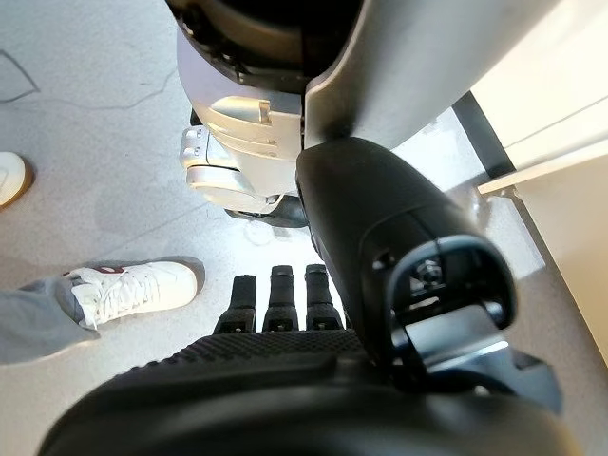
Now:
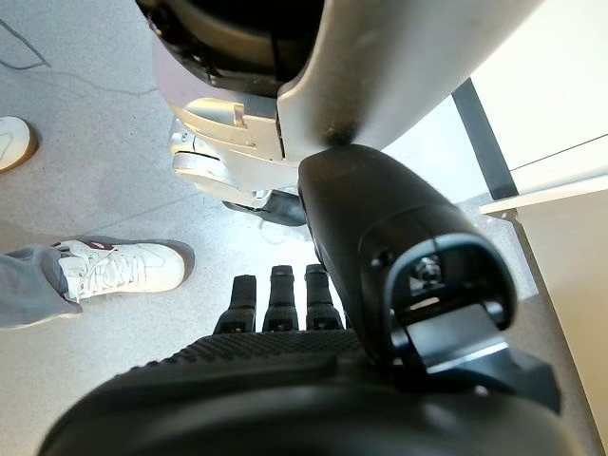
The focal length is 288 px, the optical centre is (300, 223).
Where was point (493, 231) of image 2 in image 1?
[493, 210]
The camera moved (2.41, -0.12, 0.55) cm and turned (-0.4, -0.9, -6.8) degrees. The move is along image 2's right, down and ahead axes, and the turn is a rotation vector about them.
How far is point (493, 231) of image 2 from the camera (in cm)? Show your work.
Match in image 1: (493, 210)
Lens distortion: small
Without the rotation = (493, 210) rotated by (0.4, 0.9, 6.8) degrees = (500, 231)
Shift in x = 500 - 493 = 7 px, too small to triangulate
Depth ≈ 71.3 cm
